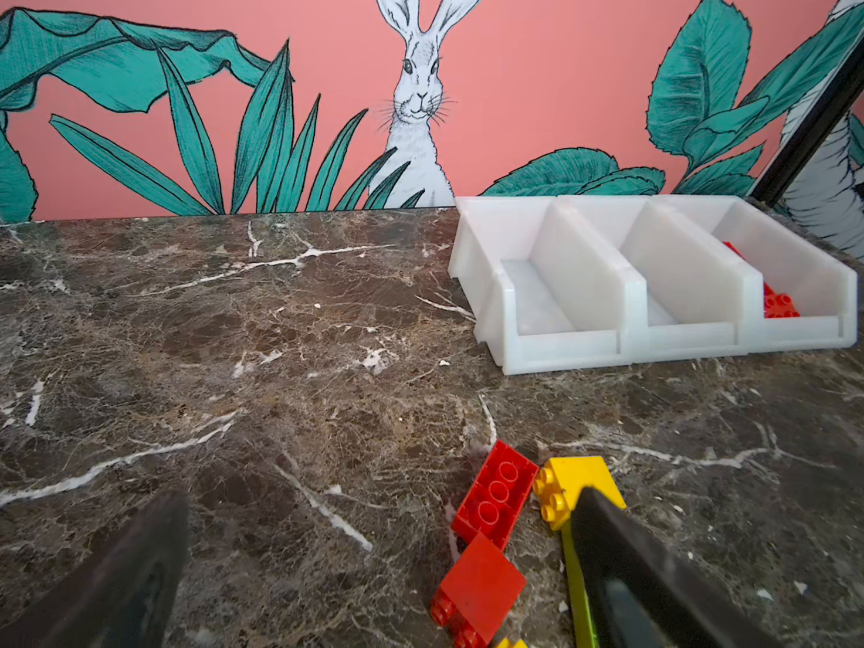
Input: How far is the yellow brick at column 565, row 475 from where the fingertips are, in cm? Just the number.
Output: 22
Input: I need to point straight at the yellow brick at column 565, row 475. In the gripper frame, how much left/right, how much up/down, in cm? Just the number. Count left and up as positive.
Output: (-12, -13)
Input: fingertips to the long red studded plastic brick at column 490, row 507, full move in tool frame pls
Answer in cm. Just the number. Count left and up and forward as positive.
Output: (-7, -14, 10)
